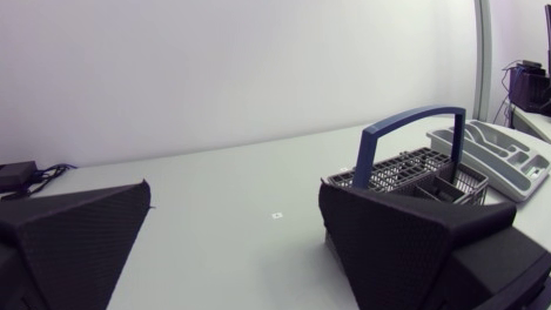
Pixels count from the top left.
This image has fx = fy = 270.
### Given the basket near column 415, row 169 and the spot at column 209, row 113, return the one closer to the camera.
Looks like the basket near column 415, row 169.

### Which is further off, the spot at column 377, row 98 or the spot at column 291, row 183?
The spot at column 377, row 98 is deeper.

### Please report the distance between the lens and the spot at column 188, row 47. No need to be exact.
Around 671 millimeters.

